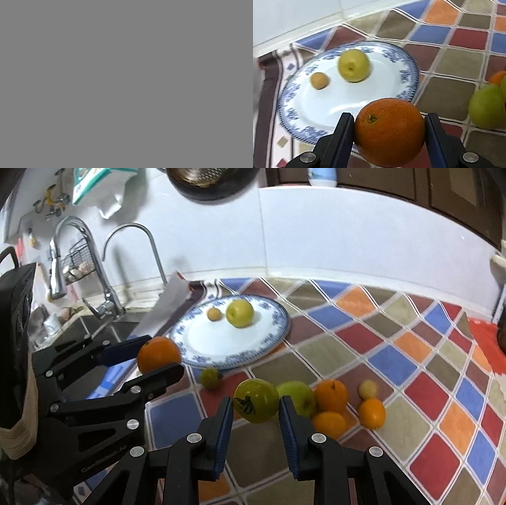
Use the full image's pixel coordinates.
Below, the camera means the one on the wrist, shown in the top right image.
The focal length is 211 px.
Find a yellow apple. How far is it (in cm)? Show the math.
Position in the image: (354, 64)
Endpoints: (337, 66), (371, 66)
Apparent span = 371 - 337 = 34 px
True span: about 5.0 cm
Depth = focal length * true span / apparent span = 211 * 5.0 / 34 = 31.0 cm
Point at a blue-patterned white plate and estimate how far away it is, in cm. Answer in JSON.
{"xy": [405, 87], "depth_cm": 28.2}
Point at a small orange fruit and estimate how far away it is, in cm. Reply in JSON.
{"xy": [319, 80], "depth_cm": 31.6}
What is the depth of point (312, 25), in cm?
41.1
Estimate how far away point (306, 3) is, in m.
0.382
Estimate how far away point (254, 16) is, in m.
0.353
